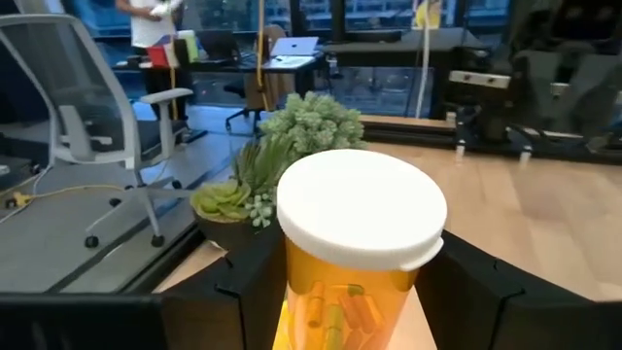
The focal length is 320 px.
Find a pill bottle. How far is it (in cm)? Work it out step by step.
Pixel: (362, 204)
Opposite edges: (287, 249), (439, 249)
Size in the image = 439 − 287 = 152 px
True size ≈ 3.9 cm
Depth = focal length × true size ÷ size in the image = 320 × 3.9 ÷ 152 = 8.2 cm
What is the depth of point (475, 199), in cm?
45.2
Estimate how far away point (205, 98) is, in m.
3.64
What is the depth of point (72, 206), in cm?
207.4
